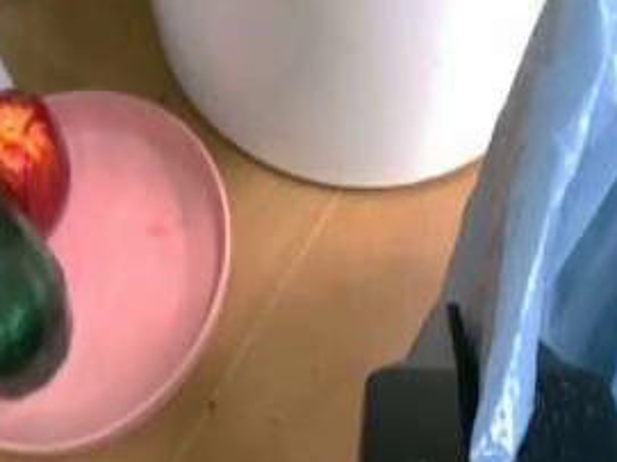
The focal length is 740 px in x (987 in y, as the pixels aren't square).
the pink plate at (135,287) depth estimate ... 20.4 in
which farther the surface at (44,58) vs the surface at (235,299) ... the surface at (44,58)
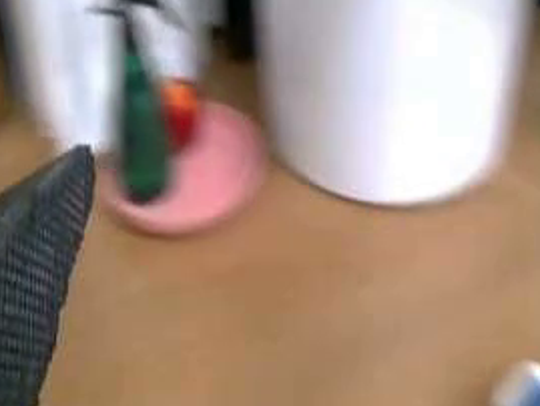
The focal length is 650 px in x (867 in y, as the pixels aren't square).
the surface at (27,37) depth estimate ... 35.2 in
which farther the pink dish at (199,171) vs the surface at (378,294) ... the pink dish at (199,171)
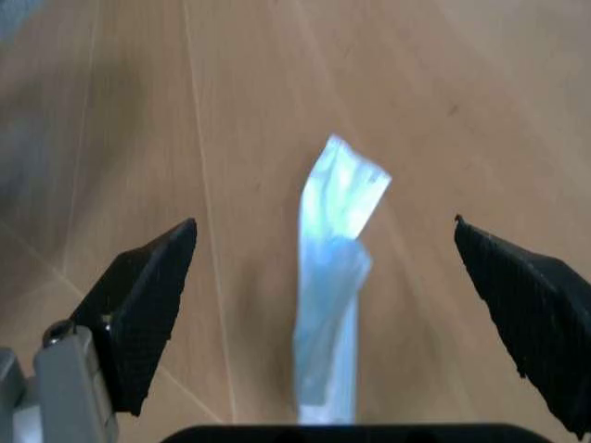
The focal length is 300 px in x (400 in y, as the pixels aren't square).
the surface at (35,21) depth estimate ... 18.8 in
which farther the surface at (417,391) vs the surface at (117,314) ... the surface at (417,391)
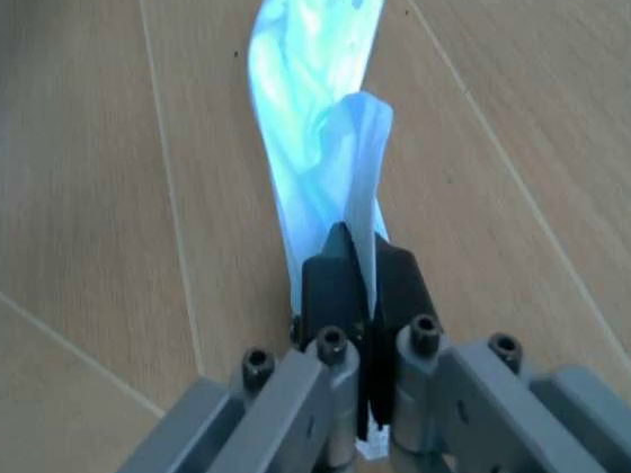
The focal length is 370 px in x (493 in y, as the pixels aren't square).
the pale scrap at (322,114) depth estimate ... 6.1 in
which farther the surface at (454,269) vs the surface at (138,127) ... the surface at (138,127)
